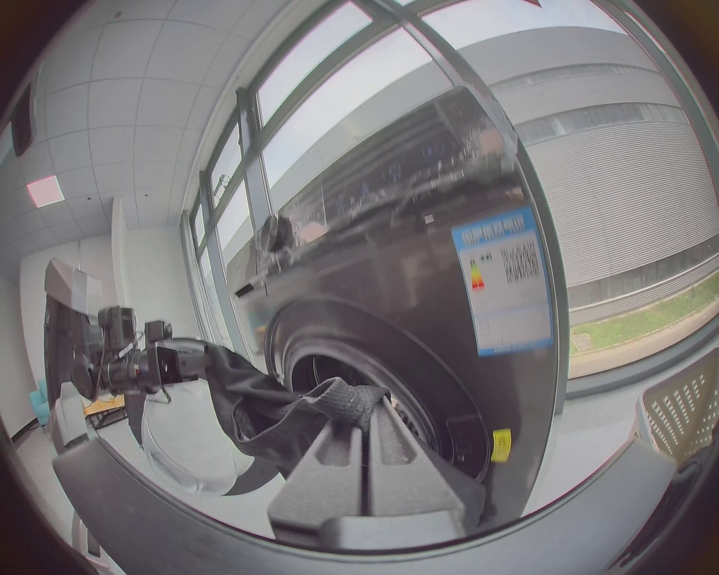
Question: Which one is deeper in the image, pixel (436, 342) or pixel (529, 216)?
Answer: pixel (436, 342)

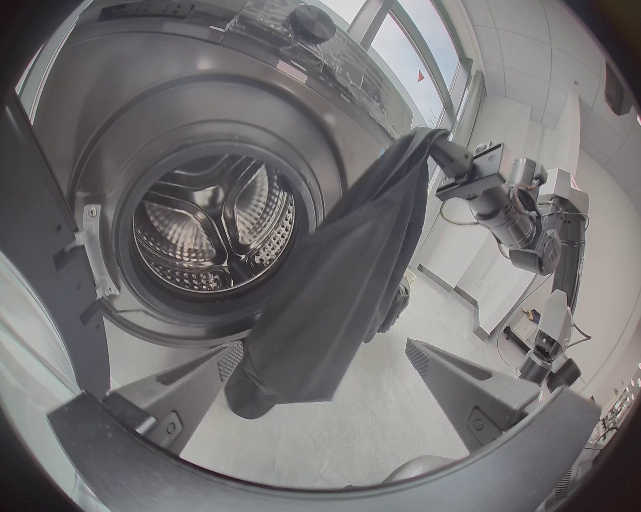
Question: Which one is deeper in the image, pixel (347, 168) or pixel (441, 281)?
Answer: pixel (441, 281)

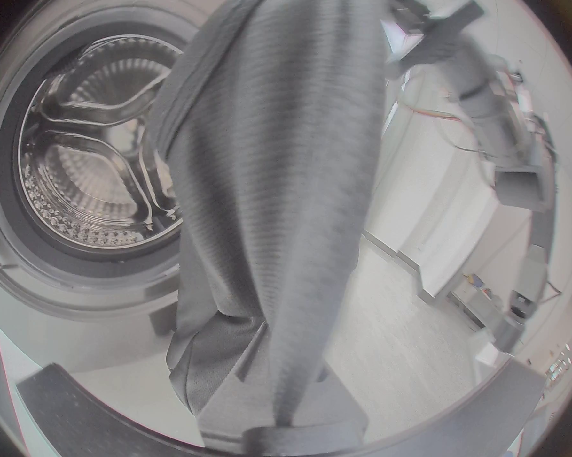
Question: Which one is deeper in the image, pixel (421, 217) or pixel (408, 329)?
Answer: pixel (421, 217)

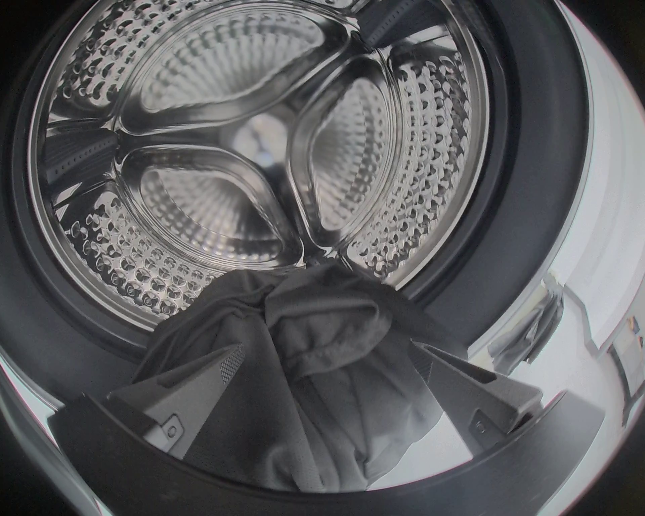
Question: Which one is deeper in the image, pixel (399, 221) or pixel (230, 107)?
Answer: pixel (399, 221)

